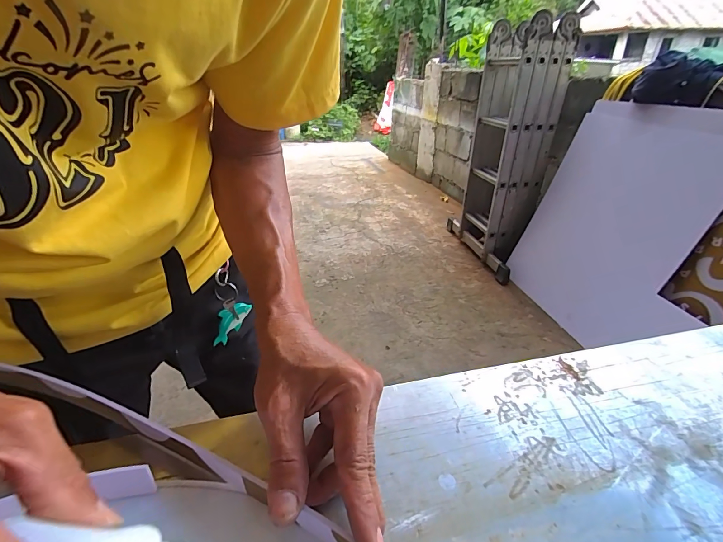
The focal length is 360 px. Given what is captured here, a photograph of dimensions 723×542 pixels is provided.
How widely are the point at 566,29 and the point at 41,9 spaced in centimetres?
188.2

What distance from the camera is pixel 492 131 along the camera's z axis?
1.998m

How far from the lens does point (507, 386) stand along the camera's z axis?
0.340m

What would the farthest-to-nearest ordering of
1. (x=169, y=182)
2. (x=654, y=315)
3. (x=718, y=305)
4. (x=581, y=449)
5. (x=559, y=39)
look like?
(x=559, y=39) → (x=654, y=315) → (x=718, y=305) → (x=169, y=182) → (x=581, y=449)

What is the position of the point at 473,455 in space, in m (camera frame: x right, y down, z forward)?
(0.086, 0.143, 0.282)

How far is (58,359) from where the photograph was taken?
0.376 metres

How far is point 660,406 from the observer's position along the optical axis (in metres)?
0.327

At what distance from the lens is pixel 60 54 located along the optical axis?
0.598 ft

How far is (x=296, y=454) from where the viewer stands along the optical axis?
0.225 m

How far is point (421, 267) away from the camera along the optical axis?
7.017 ft

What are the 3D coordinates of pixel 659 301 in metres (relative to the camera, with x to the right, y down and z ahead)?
(1.088, 0.110, 1.321)

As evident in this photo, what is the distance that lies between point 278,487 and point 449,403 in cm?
16.7

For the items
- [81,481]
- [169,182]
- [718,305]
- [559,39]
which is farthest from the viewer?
[559,39]

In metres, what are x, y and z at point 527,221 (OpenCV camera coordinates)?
(0.905, -0.273, 1.960)

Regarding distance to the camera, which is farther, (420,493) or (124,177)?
(124,177)

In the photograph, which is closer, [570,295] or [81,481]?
[81,481]

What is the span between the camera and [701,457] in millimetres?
285

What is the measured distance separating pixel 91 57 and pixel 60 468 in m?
0.203

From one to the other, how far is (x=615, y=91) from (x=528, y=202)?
23.50 inches

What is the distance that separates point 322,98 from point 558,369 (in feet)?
1.155

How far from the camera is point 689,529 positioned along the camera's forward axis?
0.242 meters

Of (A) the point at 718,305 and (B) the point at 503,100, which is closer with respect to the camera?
(A) the point at 718,305

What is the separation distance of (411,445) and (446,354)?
51.30 inches
